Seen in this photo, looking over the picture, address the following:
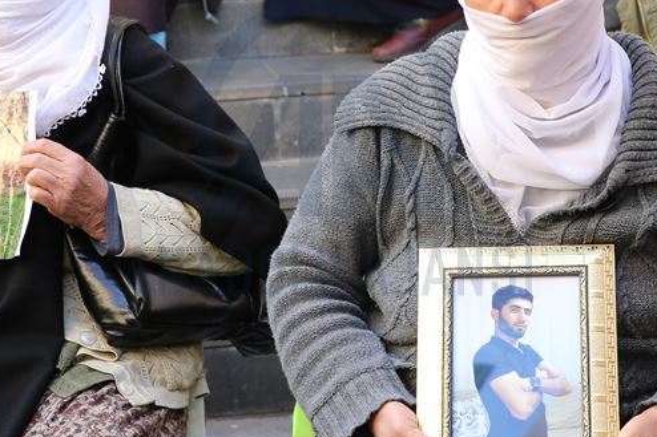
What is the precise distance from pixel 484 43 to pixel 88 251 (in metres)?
0.96

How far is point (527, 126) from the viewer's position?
2.83m

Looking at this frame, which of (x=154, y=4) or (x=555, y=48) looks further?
(x=154, y=4)

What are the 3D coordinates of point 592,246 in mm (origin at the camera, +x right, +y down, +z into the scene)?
(450, 47, 2722)

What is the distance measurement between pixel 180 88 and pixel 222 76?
6.01ft

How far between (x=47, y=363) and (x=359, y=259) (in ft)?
2.39

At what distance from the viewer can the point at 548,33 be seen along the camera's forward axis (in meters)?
2.77

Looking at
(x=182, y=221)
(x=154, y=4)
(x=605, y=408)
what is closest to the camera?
(x=605, y=408)

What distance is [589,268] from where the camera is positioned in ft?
8.89

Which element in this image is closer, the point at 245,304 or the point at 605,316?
the point at 605,316

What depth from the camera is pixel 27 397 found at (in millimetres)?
3185

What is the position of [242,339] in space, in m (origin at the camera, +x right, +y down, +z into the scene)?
(-0.19, 0.26, 3.51)

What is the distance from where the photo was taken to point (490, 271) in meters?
2.73

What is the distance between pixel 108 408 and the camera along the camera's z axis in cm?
318

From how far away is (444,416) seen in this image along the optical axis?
2690 mm

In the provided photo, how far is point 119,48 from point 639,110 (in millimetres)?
1156

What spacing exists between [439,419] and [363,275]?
397 mm

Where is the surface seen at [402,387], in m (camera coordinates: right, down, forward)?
(0.13, 0.30, 2.81)

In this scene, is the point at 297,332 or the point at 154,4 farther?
the point at 154,4

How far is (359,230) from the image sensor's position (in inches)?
115

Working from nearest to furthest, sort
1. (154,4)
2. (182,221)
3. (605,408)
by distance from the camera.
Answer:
(605,408)
(182,221)
(154,4)

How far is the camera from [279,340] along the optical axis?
293 cm

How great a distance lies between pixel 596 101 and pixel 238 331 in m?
1.01
